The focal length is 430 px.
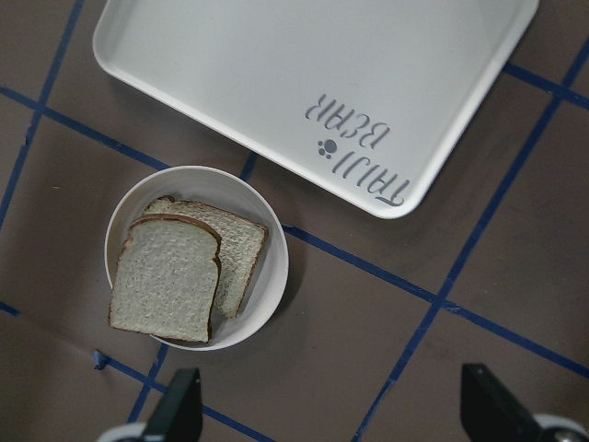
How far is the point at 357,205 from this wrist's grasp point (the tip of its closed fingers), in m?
0.289

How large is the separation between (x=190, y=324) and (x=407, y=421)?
0.860 ft

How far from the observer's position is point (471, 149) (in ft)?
1.399

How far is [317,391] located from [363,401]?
0.175 ft

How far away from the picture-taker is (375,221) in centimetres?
44.8

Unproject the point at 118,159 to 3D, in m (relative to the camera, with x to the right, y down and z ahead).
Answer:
(-0.201, -0.065, 0.470)

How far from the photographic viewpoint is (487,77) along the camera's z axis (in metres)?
0.406

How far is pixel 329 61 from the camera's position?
1.407 ft

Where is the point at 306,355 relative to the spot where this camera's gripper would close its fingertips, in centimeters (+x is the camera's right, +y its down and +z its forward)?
(-0.4, 9.4, 31.7)

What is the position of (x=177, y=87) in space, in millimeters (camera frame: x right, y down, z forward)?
(-130, -139, 450)

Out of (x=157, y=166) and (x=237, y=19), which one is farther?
(x=157, y=166)

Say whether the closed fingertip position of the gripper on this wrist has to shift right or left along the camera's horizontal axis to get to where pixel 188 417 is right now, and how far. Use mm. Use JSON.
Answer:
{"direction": "left", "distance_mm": 45}

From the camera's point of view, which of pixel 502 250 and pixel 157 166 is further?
pixel 157 166

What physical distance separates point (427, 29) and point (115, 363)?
0.503 m

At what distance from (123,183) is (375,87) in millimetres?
291

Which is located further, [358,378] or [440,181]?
[358,378]

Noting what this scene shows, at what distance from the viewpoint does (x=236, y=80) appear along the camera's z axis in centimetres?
44.2

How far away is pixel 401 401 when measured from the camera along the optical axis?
471 mm

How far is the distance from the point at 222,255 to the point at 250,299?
0.197ft

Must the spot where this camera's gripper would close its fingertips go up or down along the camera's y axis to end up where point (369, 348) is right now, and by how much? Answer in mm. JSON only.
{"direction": "down", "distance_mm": 83}

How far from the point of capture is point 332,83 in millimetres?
431

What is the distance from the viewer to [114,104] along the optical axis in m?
0.462

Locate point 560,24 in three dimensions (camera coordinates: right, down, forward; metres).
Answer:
(0.248, -0.184, 0.402)

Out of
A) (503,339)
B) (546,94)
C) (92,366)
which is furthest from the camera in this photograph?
(92,366)

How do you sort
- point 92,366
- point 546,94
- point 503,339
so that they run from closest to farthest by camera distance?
point 546,94 < point 503,339 < point 92,366

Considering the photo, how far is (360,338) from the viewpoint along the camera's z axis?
0.466 m

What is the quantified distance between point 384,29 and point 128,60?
0.879 ft
